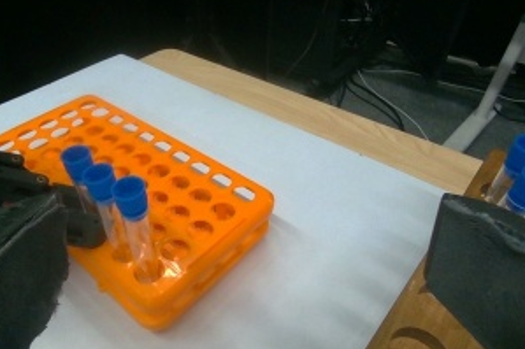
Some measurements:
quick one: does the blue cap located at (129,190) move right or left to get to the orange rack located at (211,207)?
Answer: Right
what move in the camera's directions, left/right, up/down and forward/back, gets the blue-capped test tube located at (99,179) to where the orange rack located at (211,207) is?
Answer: 6 centimeters right, 2 centimeters down and 7 centimeters forward
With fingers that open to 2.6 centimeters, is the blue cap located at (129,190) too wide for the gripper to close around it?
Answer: No
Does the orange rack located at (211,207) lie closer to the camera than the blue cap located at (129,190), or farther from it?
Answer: Farther
